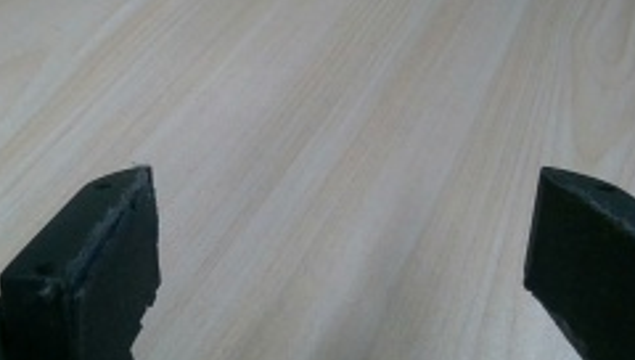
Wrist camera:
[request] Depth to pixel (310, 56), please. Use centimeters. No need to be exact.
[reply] 20
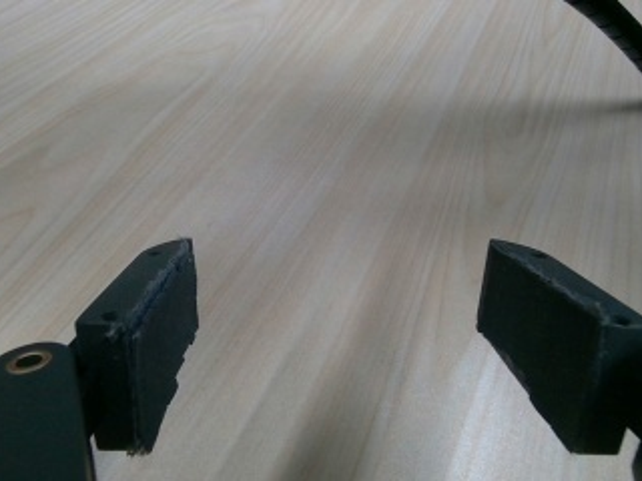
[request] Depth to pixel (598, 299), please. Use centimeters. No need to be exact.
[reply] 7
